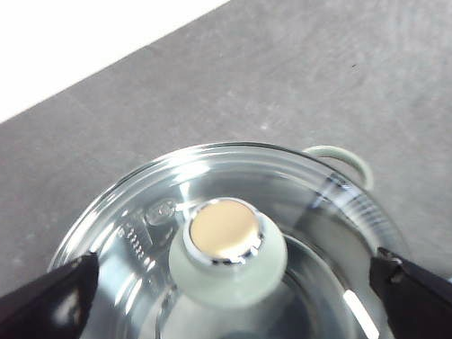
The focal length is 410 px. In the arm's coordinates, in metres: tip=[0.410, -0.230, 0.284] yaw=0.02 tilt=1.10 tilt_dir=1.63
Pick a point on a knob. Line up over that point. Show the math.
Knob: pixel (227, 250)
Spot straight below the gripper: below the image
Offset right in the image ≈ -0.011 m
Offset up in the image ≈ 0.053 m
Image right, in the arm's axes = (cos(yaw), sin(yaw)) = (cos(0.02), sin(0.02)) = (1.000, 0.020)
Image up, in the arm's axes = (-sin(yaw), cos(yaw)) = (-0.020, 1.000)
Move = offset right · image right + offset up · image up = -0.011 · (1.000, 0.020) + 0.053 · (-0.020, 1.000) = (-0.012, 0.053) m
Goal = tip + move = (0.410, -0.230) + (-0.012, 0.053) = (0.398, -0.177) m
Distance to move = √((-0.012)² + 0.053²) = 0.054 m
Lined up to begin with (within 0.02 m)? 0.054 ≥ 0.02, so no
